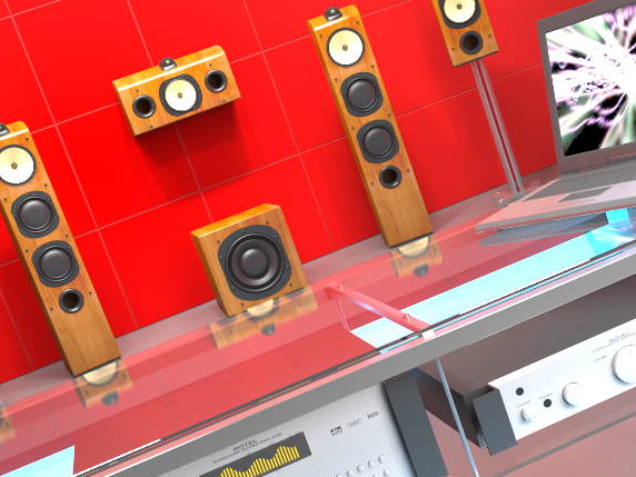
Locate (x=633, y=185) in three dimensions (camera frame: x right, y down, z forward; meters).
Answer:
(0.46, -0.08, 1.43)

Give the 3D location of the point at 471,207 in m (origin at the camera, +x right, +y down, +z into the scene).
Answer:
(0.72, -0.14, 4.60)

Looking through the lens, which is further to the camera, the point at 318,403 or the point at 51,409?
the point at 51,409

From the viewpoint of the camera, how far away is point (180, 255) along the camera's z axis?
15.1 feet

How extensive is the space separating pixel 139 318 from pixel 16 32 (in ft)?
4.52

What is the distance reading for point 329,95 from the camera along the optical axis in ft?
15.4

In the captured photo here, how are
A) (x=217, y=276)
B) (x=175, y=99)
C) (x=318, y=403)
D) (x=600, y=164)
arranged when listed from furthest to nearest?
(x=175, y=99)
(x=217, y=276)
(x=600, y=164)
(x=318, y=403)

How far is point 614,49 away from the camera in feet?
5.37

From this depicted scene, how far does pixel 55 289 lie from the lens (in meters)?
3.94

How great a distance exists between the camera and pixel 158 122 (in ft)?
14.1

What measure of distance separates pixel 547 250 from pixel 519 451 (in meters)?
0.27

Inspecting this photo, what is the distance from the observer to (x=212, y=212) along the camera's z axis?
15.1 feet

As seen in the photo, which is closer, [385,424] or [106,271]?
[385,424]

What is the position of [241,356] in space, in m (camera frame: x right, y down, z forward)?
(-0.10, 0.16, 1.34)

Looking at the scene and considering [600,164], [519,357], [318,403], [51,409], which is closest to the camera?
[318,403]

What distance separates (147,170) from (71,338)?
939 millimetres

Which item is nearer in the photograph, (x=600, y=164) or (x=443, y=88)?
(x=600, y=164)

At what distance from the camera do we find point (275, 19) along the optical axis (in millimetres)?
4620

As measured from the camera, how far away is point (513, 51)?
4.89m

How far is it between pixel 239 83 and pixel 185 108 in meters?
0.38

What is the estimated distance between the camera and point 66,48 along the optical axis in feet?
14.5

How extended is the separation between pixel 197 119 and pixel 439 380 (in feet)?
11.2

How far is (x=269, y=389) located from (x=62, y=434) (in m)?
0.32
